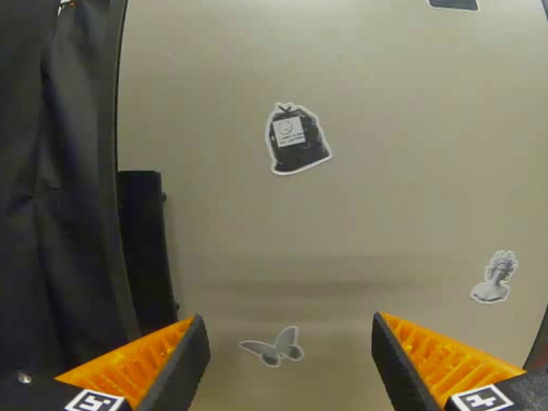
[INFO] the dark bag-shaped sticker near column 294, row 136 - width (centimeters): 4
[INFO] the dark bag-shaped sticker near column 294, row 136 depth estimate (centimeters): 22
